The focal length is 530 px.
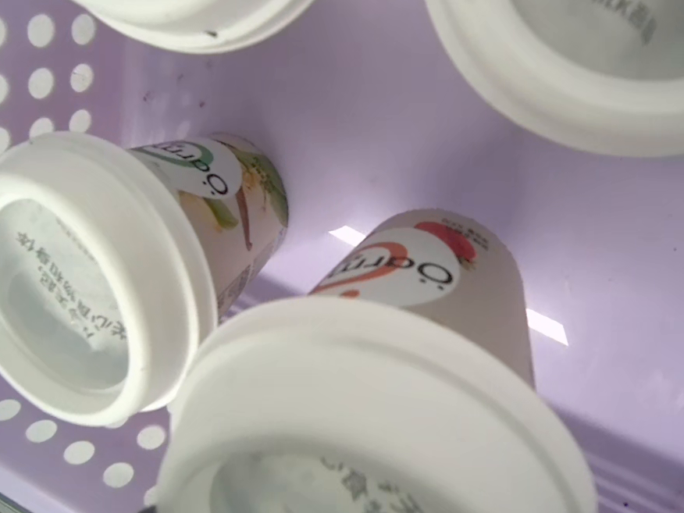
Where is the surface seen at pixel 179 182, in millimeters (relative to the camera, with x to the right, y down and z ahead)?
(-43, -19, 140)

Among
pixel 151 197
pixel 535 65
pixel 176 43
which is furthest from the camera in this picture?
pixel 151 197

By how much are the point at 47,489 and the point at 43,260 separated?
0.067 metres

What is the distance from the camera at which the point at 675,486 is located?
0.172 metres

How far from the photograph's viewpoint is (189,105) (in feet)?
0.610

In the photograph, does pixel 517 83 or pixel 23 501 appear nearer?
pixel 517 83

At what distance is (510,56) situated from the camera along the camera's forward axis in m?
0.074

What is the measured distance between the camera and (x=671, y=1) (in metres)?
0.073

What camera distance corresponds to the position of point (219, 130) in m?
0.186

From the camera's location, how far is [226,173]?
15.8 centimetres

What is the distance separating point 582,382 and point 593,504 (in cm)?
10.7

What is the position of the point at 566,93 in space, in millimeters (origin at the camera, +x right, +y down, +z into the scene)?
(32, -22, 73)

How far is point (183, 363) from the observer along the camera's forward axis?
0.427 ft

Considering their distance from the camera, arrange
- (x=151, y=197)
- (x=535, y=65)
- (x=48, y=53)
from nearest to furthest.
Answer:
(x=535, y=65)
(x=151, y=197)
(x=48, y=53)

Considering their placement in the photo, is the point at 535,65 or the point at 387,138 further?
the point at 387,138

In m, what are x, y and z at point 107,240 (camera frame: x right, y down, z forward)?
(-0.050, -0.004, 0.115)

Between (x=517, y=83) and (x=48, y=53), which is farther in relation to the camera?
(x=48, y=53)

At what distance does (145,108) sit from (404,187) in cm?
9.8

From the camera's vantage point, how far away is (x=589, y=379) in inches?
6.68

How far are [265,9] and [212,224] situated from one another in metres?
0.064

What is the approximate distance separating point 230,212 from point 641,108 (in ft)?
0.359

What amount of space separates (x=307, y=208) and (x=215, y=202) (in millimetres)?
44

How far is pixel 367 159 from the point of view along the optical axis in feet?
0.557
